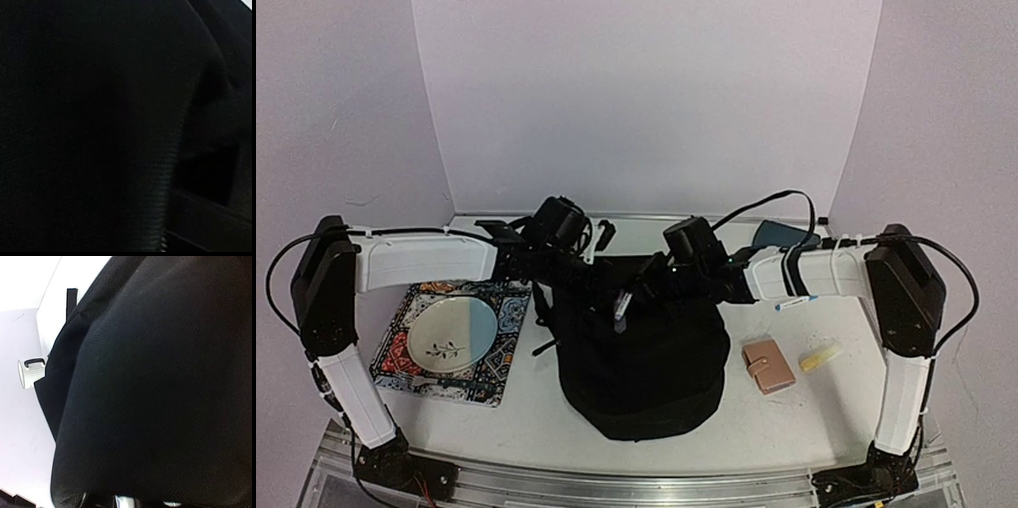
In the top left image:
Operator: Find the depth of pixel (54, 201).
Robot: 14 centimetres
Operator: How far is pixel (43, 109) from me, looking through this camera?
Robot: 15 centimetres
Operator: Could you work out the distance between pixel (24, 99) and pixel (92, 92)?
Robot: 3 centimetres
